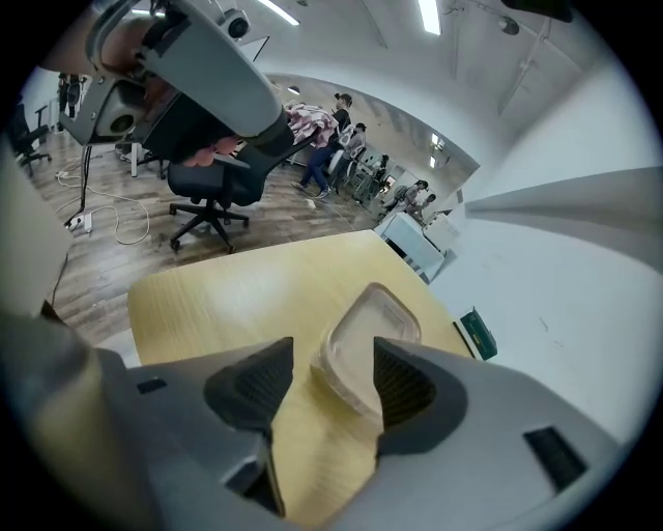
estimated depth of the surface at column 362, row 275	31 centimeters
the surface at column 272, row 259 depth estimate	22 centimeters
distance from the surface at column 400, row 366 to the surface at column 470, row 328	49 centimeters
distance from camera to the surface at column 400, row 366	6 centimeters
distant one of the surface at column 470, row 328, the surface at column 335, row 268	the surface at column 470, row 328
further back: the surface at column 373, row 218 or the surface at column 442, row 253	the surface at column 373, row 218
